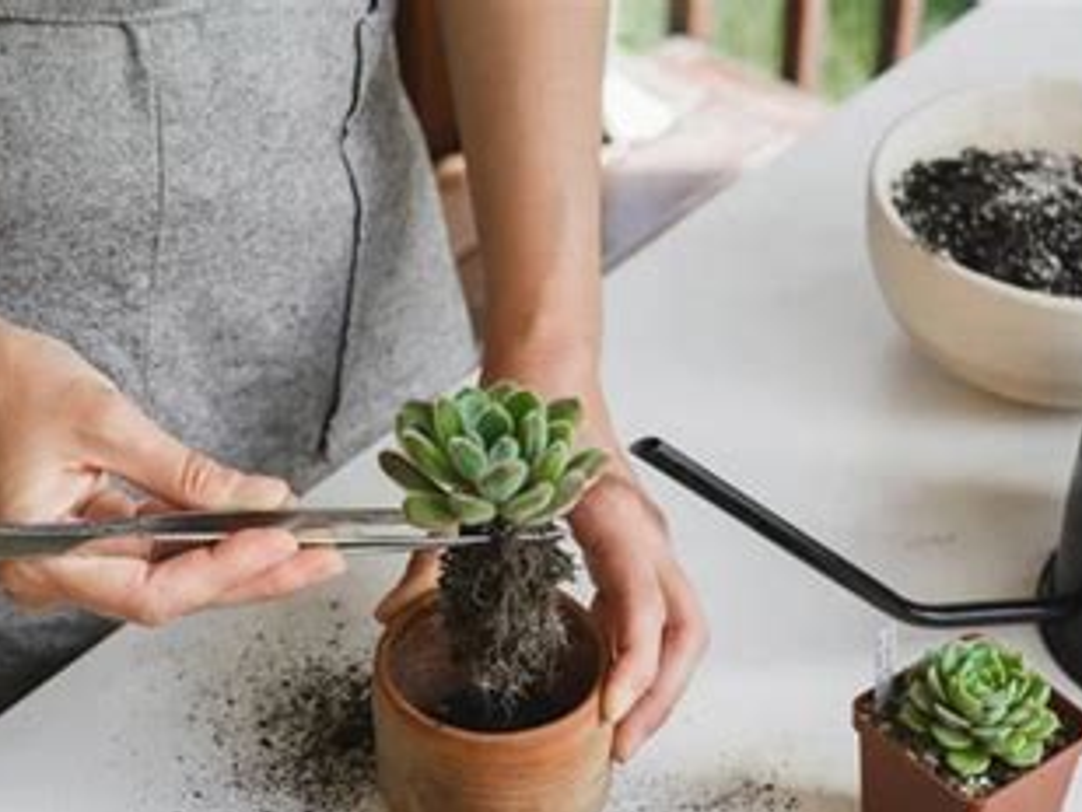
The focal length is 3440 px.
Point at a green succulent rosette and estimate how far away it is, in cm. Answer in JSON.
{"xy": [491, 460], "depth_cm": 117.0}
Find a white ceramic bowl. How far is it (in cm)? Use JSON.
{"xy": [1055, 323], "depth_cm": 141.3}
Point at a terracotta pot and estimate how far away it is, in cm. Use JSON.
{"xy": [488, 768], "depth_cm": 122.1}
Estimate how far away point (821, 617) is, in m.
1.38
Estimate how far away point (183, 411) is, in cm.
148.8
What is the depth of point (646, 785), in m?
1.31
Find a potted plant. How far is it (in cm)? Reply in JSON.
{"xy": [491, 642], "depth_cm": 122.0}
